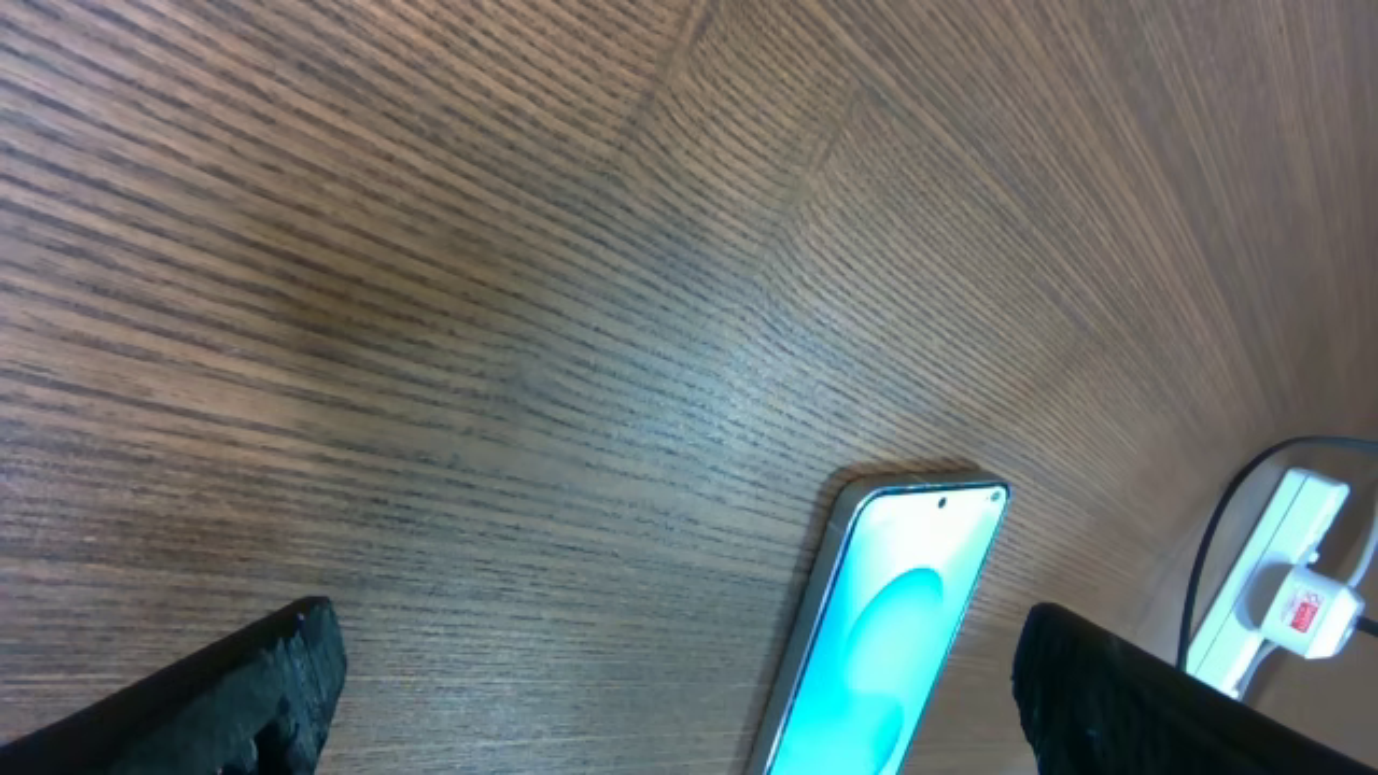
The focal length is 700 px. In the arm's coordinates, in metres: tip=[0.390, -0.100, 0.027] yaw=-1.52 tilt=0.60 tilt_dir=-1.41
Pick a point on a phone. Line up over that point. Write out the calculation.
Phone: at (916, 524)
Where the gripper would land: (556, 499)
Error right in the image ≈ 0.095 m
Error up in the image ≈ -0.035 m
Image right, in the arm's axes = (cos(yaw), sin(yaw)) = (cos(-1.52), sin(-1.52)) = (0.051, -0.999)
Image up, in the arm's axes = (-sin(yaw), cos(yaw)) = (0.999, 0.051)
Move = error right × image right + error up × image up = 0.095 × (0.051, -0.999) + (-0.035) × (0.999, 0.051) = (-0.030, -0.097) m
Goal = tip + move = (0.390, -0.100) + (-0.030, -0.097) = (0.360, -0.197) m
Length of the move = √((-0.030)² + (-0.097)²) = 0.102 m
Lined up to begin with (within 0.02 m)? 0.102 ≥ 0.02, so no
